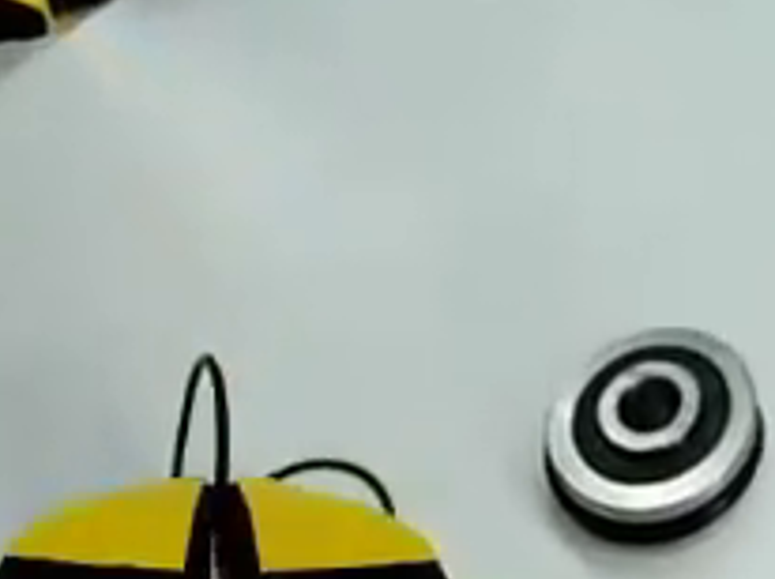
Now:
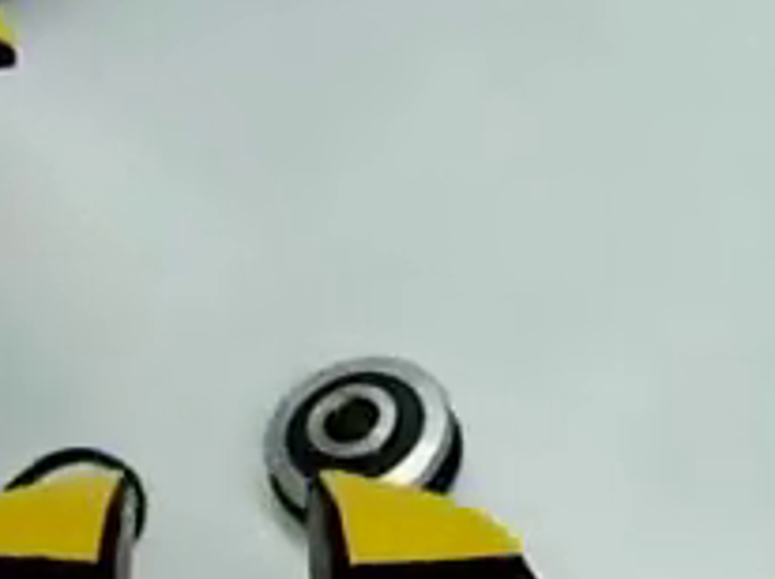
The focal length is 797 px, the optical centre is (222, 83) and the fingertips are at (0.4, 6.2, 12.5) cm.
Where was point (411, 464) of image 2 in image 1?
[716, 458]
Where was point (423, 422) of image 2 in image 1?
[728, 407]
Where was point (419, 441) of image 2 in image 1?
[725, 430]
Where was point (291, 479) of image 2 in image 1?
[577, 471]
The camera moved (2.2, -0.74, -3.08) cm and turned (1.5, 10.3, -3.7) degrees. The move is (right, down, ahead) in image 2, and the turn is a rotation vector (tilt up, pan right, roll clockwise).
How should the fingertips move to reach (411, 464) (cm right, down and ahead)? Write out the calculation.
In image 1: (716, 458)
Lens distortion: too large to triangulate
Estimated depth ≈ 14.9 cm
Right of the camera ≈ 3.9 cm
Down from the camera ≈ 7.9 cm
From the fingertips = (right, down, depth) − fingertips = (3.9, 7.9, 14.9) − (0.4, 6.2, 12.5) = (3.5, 1.7, 2.4) cm
Between the fingers? no
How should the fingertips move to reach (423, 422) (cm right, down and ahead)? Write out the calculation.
In image 1: (728, 407)
Lens distortion: too large to triangulate
Estimated depth ≈ 15.6 cm
Right of the camera ≈ 4.3 cm
Down from the camera ≈ 7.3 cm
From the fingertips = (right, down, depth) − fingertips = (4.3, 7.3, 15.6) − (0.4, 6.2, 12.5) = (3.9, 1.1, 3.1) cm
Between the fingers? no
